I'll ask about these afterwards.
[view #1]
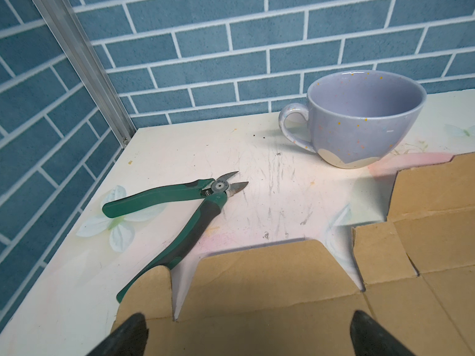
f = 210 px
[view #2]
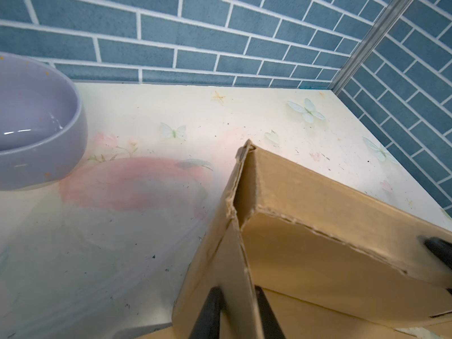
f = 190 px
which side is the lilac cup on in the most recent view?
Left
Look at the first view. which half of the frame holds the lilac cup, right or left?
Right
